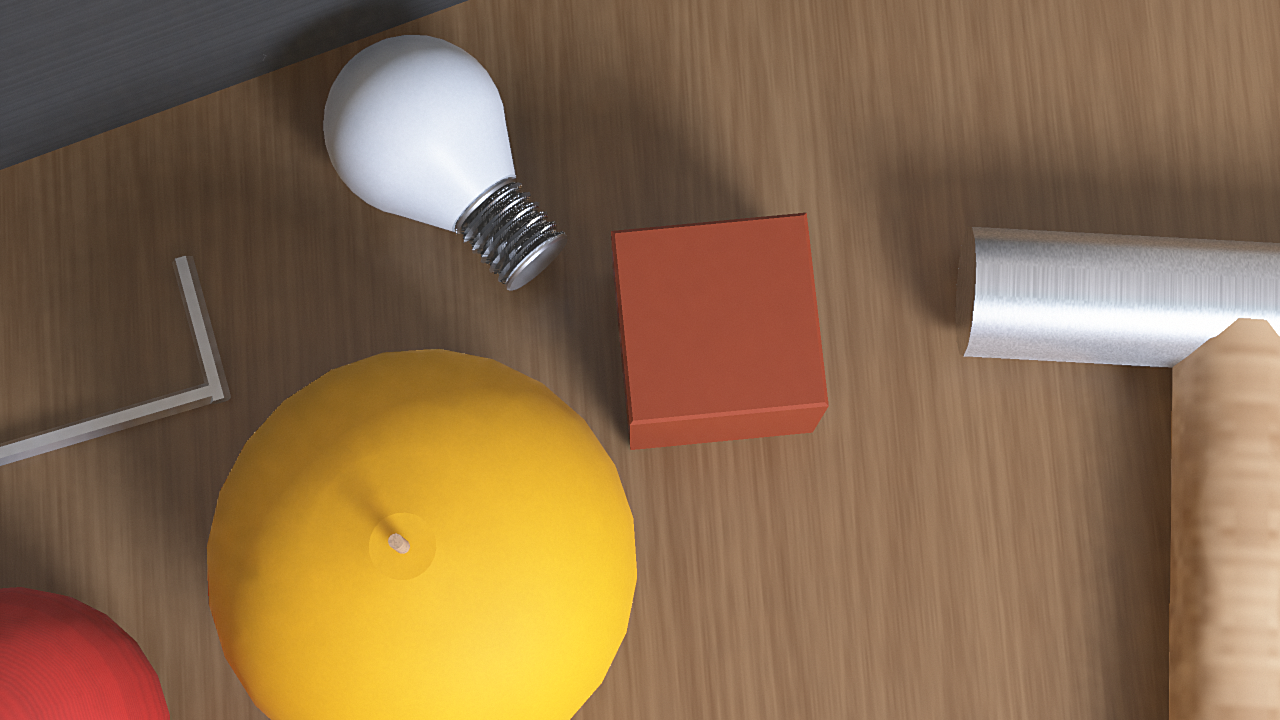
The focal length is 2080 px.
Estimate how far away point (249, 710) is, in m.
0.423
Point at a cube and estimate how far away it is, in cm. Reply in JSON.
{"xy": [718, 331], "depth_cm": 39.8}
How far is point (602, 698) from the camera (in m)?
0.424
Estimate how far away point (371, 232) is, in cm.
44.0
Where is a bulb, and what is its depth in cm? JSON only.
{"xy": [437, 151], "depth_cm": 40.9}
